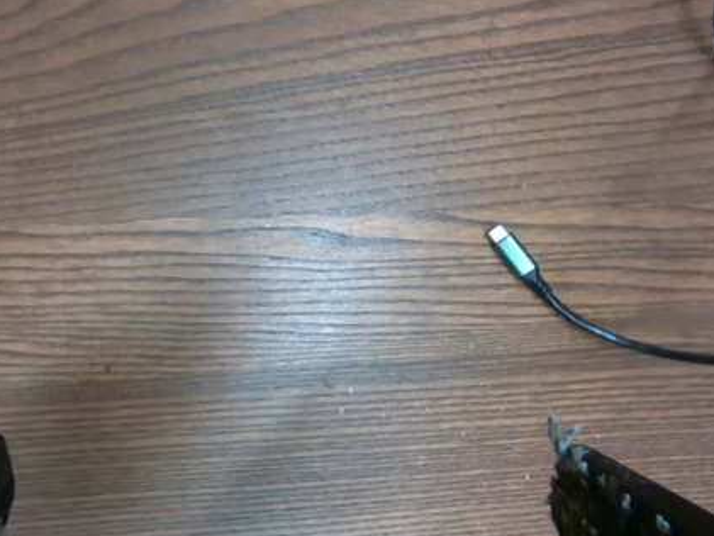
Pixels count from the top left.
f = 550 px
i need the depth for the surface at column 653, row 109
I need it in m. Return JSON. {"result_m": 0.321}
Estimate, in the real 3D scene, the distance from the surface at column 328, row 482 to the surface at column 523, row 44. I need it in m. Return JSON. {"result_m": 0.247}
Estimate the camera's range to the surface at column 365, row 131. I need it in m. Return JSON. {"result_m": 0.280}
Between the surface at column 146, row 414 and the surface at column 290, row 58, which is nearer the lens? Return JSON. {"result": "surface at column 146, row 414"}
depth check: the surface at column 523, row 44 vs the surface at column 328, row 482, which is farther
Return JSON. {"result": "surface at column 523, row 44"}
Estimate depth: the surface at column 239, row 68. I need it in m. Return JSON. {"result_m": 0.269}
